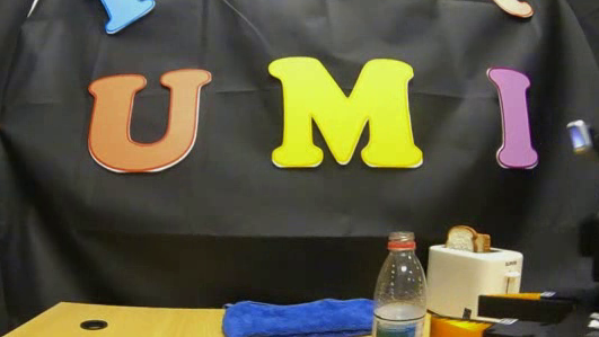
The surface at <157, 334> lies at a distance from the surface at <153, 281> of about 186mm.
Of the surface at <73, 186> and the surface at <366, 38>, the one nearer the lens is the surface at <73, 186>.
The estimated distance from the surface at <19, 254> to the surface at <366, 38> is 1048mm.
